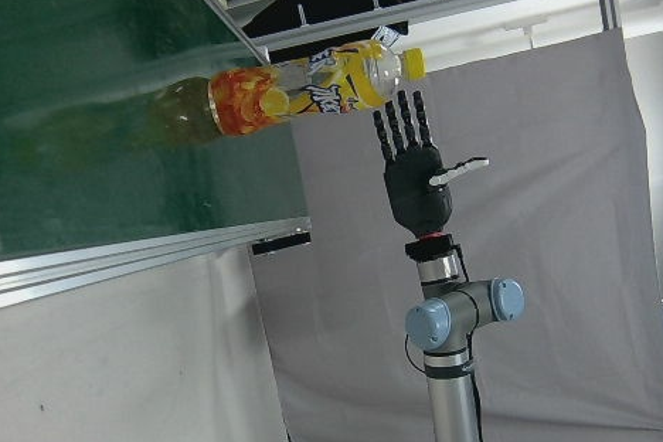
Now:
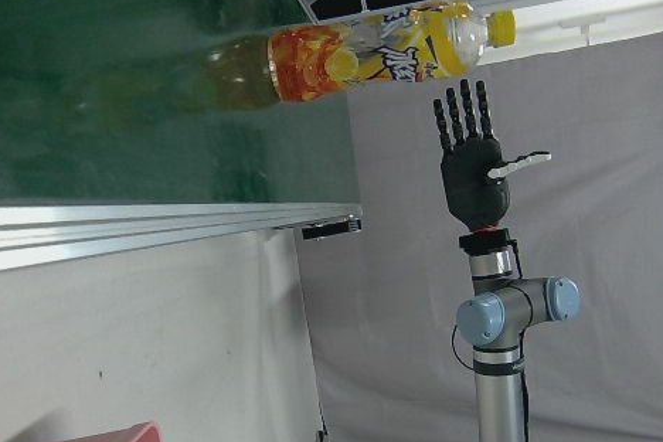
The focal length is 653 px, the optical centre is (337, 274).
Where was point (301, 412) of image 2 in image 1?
[262, 426]
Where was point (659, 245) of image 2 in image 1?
[602, 240]
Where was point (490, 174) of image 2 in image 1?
[432, 182]
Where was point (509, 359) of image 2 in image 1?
[458, 361]
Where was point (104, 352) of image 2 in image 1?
[44, 385]
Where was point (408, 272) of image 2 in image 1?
[362, 280]
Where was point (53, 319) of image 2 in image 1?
out of view
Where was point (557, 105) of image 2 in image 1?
[496, 109]
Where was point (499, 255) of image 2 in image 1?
[445, 260]
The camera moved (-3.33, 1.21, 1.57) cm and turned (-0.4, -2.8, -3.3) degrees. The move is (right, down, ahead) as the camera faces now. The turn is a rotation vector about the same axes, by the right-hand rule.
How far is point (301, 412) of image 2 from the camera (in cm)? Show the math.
Match in image 1: (262, 426)
Lens distortion: small
Corrected for the turn = (262, 426) rotated by (0.4, 2.8, 3.3) degrees = (286, 417)
Disparity in x = 286 - 301 = -15 px
Pixels from centre = 286 - 337 = -51 px
Depth = (focal length * move right - pixels from centre * move ahead) / disparity = (653 * (-3.33) - (-51) * 1.57) / (-15) = (-2174.49 - (-80.07)) / (-15) = -2094.42 / (-15) = 139.6 cm
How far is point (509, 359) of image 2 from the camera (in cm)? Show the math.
Match in image 1: (458, 361)
Lens distortion: small
Corrected for the turn = (458, 361) rotated by (0.4, 2.8, 3.3) degrees = (486, 365)
Disparity in x = 486 - 509 = -23 px
Pixels from centre = 486 - 337 = 149 px
Depth = (focal length * move right - pixels from centre * move ahead) / disparity = (653 * (-3.33) - 149 * 1.57) / (-23) = (-2174.49 - 233.93) / (-23) = -2408.42 / (-23) = 104.7 cm
